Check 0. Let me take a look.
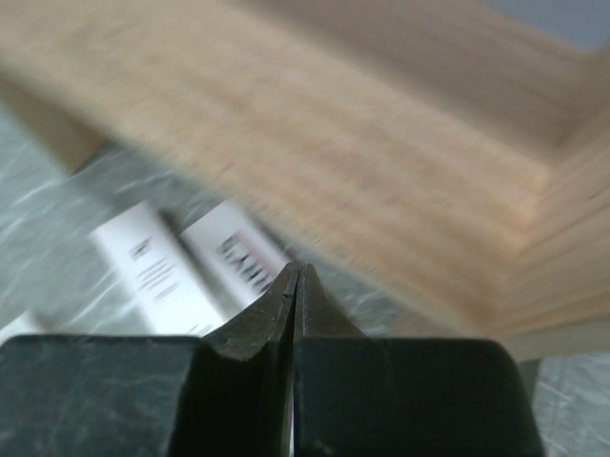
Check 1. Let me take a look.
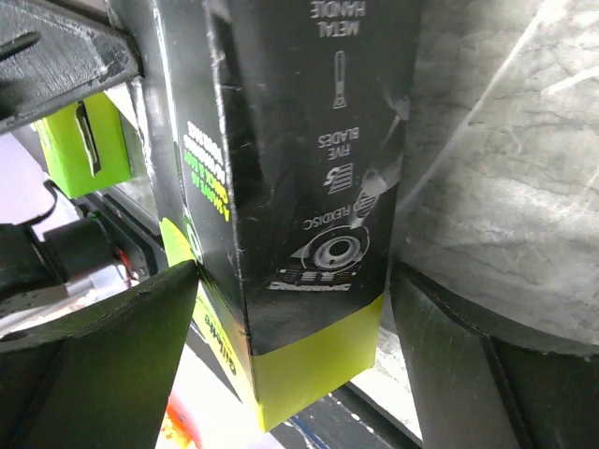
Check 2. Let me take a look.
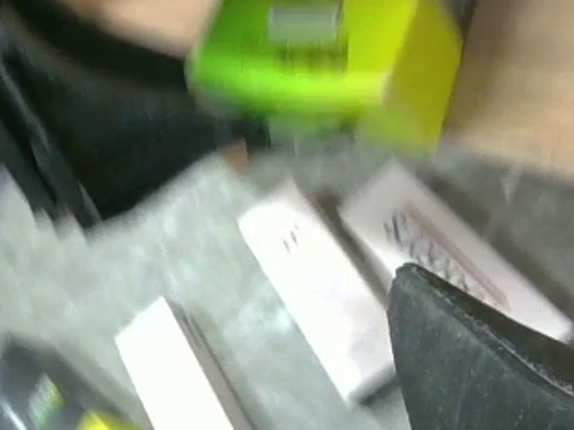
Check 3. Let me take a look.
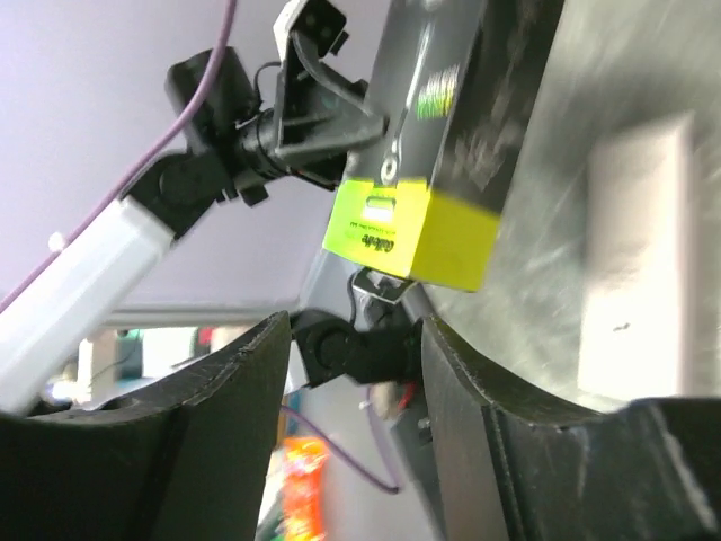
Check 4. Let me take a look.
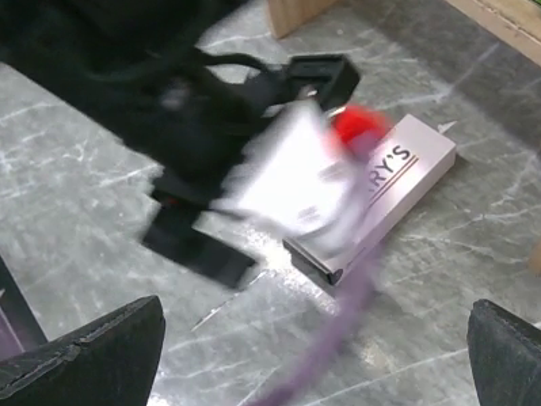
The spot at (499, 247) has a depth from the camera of 45cm.
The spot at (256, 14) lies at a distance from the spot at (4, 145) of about 32cm.
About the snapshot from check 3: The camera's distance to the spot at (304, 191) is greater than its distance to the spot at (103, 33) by 20cm.
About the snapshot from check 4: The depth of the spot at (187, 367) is 45cm.
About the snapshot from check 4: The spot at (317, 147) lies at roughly 23cm from the camera.
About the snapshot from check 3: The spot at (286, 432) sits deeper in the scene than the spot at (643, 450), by 79cm.
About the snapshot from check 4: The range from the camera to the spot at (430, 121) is 53cm.
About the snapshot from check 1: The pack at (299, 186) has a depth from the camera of 9cm.
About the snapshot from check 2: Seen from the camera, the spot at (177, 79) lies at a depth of 35cm.
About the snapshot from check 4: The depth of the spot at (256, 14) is 66cm.
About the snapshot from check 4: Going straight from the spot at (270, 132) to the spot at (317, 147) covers 4cm.
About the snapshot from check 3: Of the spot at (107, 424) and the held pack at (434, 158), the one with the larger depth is the held pack at (434, 158).
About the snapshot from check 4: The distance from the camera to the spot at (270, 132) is 26cm.
